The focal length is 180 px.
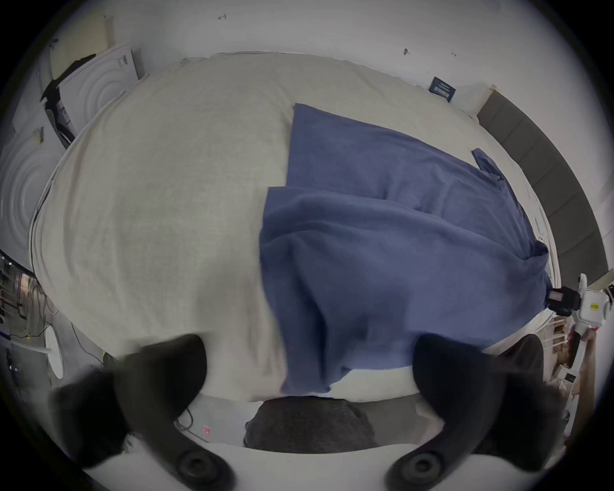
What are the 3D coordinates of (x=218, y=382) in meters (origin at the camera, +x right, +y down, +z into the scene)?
(-0.070, 0.107, 0.106)

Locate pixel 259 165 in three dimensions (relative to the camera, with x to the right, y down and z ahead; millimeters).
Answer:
(-49, -84, 173)

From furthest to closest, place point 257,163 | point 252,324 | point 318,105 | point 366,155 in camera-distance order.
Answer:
point 318,105
point 366,155
point 257,163
point 252,324

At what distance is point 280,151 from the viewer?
185 mm

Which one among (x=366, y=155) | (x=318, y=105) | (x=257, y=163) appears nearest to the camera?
(x=257, y=163)

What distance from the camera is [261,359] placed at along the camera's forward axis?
0.379 ft

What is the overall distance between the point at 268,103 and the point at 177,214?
0.731 ft

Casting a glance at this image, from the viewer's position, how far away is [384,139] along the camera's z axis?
22.8 centimetres

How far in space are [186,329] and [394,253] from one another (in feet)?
0.602

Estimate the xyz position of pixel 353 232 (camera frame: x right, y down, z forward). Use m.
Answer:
(0.039, -0.011, 0.150)

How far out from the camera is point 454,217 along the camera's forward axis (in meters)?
0.189

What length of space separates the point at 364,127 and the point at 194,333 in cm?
32.5

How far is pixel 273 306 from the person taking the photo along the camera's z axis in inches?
5.15

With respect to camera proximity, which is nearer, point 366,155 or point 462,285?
point 462,285

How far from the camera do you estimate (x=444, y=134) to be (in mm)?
302

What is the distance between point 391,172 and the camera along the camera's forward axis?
19.9 centimetres

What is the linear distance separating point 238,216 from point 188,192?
2.55 inches

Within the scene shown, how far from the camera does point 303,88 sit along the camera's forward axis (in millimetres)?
271

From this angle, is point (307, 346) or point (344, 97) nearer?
point (307, 346)

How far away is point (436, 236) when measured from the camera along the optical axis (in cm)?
16.3

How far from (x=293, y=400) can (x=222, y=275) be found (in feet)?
0.389

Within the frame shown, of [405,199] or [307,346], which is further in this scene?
[405,199]

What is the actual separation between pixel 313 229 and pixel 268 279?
0.183 ft
